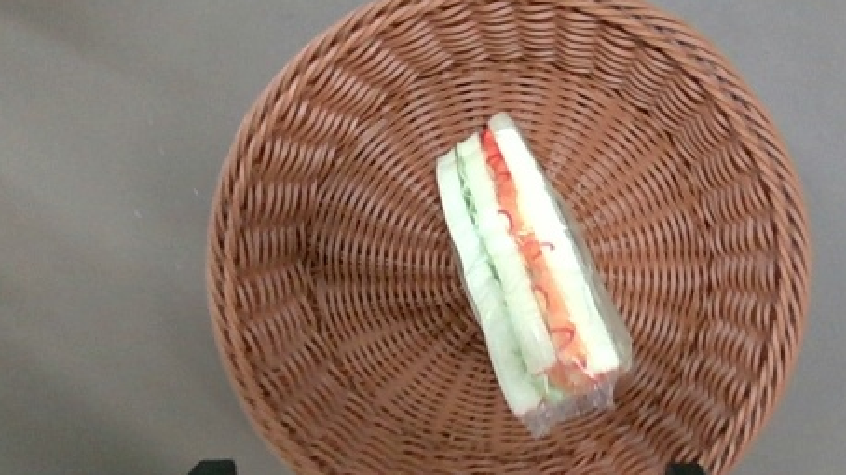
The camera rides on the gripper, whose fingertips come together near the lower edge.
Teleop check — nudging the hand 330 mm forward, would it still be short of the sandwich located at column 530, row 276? No
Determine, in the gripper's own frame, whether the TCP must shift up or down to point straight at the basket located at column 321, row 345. Down
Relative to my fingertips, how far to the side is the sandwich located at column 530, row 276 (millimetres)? 21 mm right
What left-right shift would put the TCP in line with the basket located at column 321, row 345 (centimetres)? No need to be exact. 9 cm left
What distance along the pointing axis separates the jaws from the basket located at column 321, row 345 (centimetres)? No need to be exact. About 23 cm
